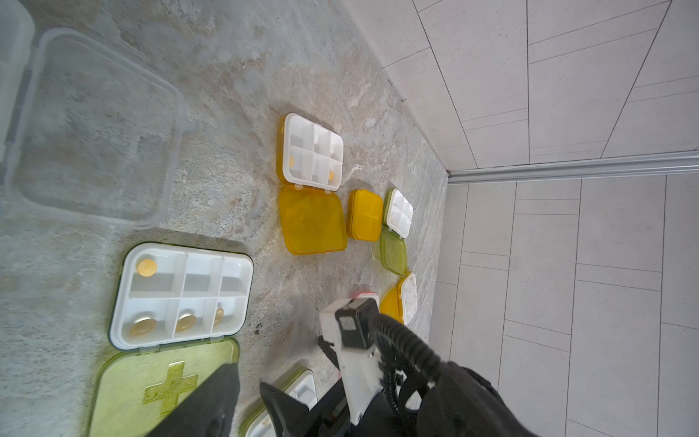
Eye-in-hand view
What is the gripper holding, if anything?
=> Nothing that can be seen
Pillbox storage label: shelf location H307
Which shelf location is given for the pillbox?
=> H307
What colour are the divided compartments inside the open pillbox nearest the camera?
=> White
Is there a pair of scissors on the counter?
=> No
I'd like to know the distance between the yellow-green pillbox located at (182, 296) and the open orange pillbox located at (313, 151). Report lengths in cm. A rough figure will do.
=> roughly 18 centimetres
